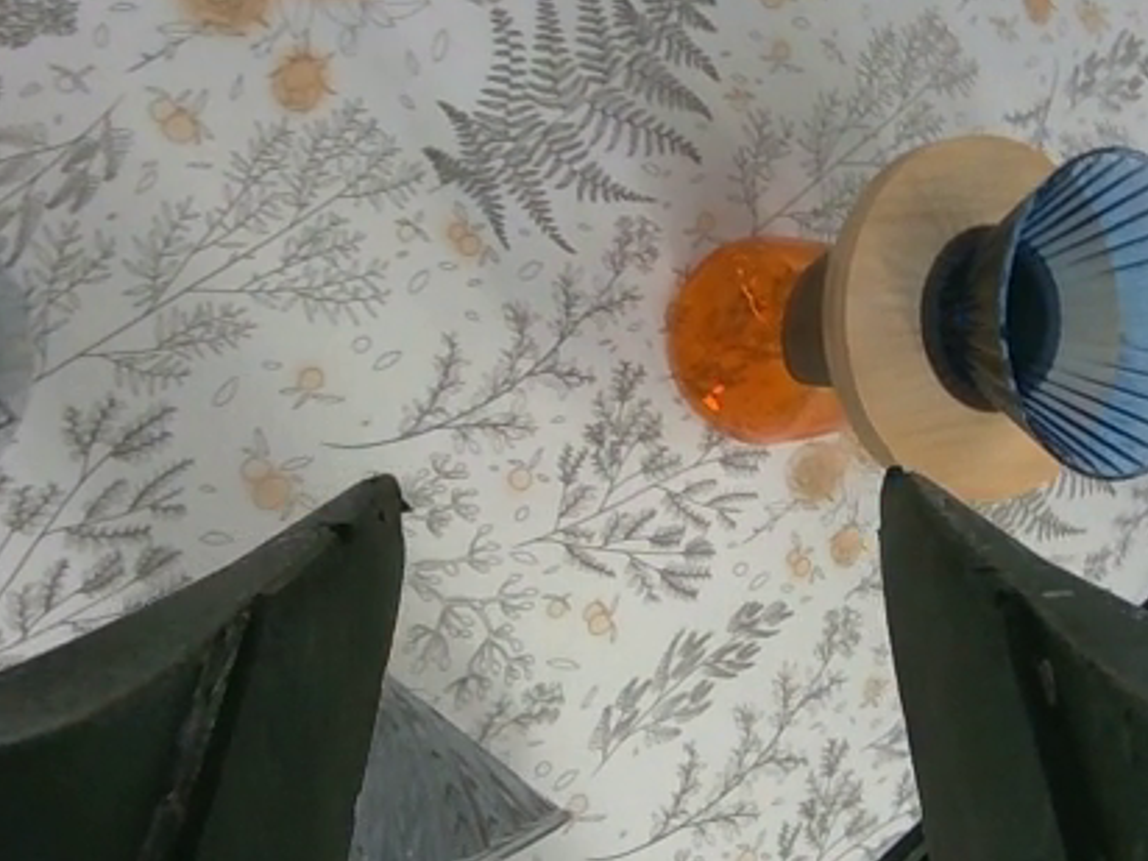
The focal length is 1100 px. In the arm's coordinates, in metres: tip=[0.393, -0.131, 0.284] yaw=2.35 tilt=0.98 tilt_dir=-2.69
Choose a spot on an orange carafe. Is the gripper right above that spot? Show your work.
Orange carafe: at (725, 324)
Going straight down, the gripper lands at: (323, 442)
Offset right in the picture ≈ 0.156 m
Offset up in the picture ≈ 0.046 m
Picture right, in the arm's axes = (cos(yaw), sin(yaw)) = (cos(2.35), sin(2.35)) = (-0.703, 0.711)
Picture up, in the arm's axes = (-sin(yaw), cos(yaw)) = (-0.711, -0.703)
Move = offset right * picture right + offset up * picture up = 0.156 * (-0.703, 0.711) + 0.046 * (-0.711, -0.703) = (-0.142, 0.079) m
New position = tip + move = (0.393, -0.131) + (-0.142, 0.079) = (0.251, -0.052) m
Distance to move = sqrt((-0.142)^2 + 0.079^2) = 0.162 m
Lined up (within 0.02 m)? 0.162 >= 0.02, so no
